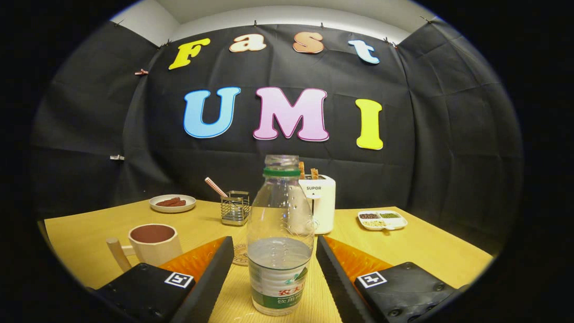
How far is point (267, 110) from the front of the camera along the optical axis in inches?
30.09

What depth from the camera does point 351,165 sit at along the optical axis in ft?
2.44

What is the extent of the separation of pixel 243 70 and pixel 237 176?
0.65m

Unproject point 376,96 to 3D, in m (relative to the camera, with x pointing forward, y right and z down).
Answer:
(0.770, 0.485, -0.401)

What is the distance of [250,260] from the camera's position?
4.84 inches

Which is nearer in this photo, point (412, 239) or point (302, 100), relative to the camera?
point (412, 239)

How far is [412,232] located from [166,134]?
1.18 meters

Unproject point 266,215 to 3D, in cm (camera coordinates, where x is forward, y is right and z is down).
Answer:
(13.2, -1.6, 5.0)

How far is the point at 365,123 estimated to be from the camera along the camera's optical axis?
29.82 inches

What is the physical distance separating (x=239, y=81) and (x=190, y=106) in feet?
1.00

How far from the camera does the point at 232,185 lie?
29.42 inches

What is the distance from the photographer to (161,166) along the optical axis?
77.9cm

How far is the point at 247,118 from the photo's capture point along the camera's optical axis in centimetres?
76.4

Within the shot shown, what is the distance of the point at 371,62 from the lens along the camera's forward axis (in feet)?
2.59

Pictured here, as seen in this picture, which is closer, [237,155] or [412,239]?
[412,239]

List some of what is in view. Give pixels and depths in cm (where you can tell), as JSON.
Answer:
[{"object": "coaster", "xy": [240, 254], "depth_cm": 26.8}, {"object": "cup", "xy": [154, 242]}, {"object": "bottle", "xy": [279, 245], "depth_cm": 12.1}, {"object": "divided dish", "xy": [381, 220], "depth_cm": 44.2}, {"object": "plate", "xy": [172, 203], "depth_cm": 53.8}, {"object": "toaster", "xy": [320, 205], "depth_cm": 38.1}]

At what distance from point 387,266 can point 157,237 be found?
28.0cm

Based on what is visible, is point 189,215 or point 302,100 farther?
point 302,100
